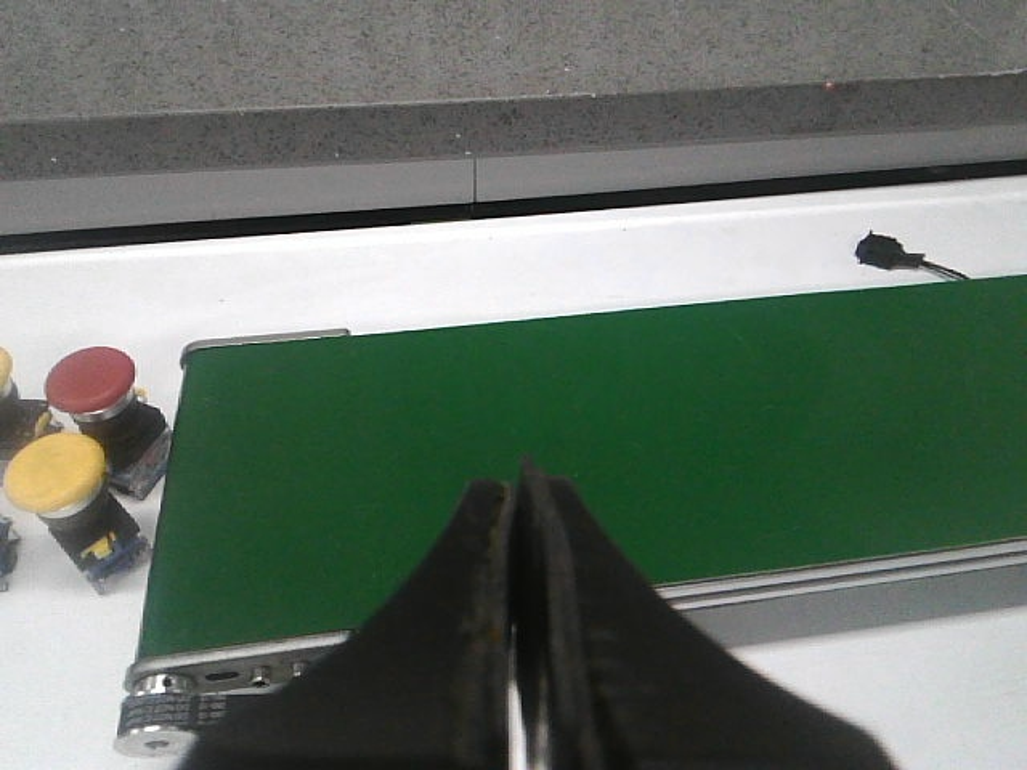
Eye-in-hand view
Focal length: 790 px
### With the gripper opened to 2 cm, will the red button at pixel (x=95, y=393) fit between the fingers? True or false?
False.

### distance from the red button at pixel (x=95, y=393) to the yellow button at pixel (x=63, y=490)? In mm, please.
50

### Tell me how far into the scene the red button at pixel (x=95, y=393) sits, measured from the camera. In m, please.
0.353

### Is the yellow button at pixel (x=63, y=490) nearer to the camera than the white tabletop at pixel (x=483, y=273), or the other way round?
yellow button

